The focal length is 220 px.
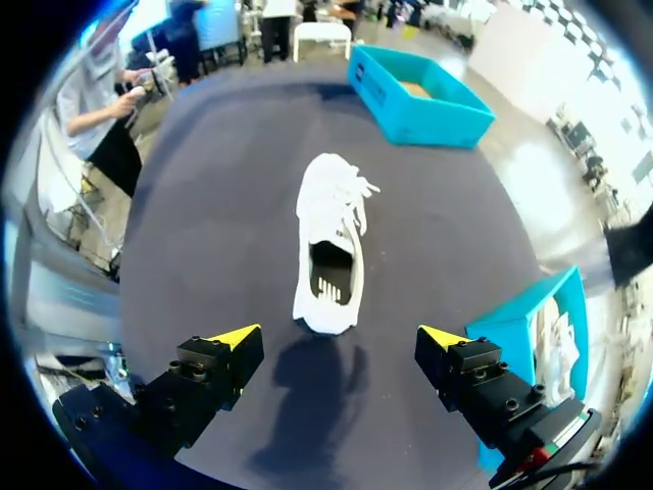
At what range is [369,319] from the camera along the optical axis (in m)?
0.311

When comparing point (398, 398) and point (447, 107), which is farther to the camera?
point (447, 107)

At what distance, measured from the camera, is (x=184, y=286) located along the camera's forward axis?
11.34 inches

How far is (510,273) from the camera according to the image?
37.4 centimetres

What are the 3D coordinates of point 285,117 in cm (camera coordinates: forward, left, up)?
(44.6, 13.7, 32.8)

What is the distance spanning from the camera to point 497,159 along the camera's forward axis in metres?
0.516

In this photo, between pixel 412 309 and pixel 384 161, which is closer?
pixel 412 309

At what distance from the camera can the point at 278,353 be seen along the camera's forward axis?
0.907 feet

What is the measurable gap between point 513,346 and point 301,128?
1.915 feet

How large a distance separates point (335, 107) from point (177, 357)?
25.70 inches

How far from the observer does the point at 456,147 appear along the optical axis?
48.9 cm

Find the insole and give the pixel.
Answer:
[329,280]

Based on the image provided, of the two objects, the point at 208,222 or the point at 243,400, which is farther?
the point at 208,222

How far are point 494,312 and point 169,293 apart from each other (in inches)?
23.08

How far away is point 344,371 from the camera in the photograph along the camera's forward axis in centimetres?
27.9

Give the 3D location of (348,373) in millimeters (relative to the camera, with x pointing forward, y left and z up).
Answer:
(278, -11, -179)

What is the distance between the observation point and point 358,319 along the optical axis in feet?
1.011

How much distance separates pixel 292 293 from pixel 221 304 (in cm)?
11.5
